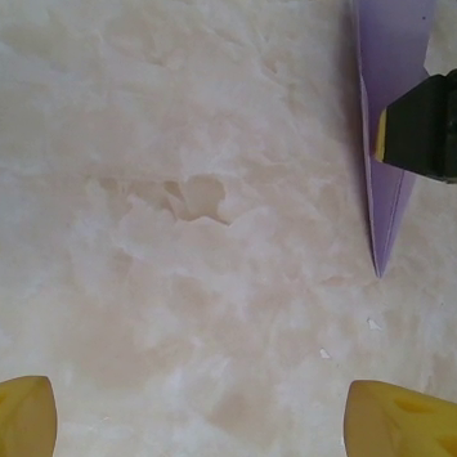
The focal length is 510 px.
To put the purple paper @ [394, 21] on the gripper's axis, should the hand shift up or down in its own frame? up
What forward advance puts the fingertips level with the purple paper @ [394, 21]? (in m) 0.302
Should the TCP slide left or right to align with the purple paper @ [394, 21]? right
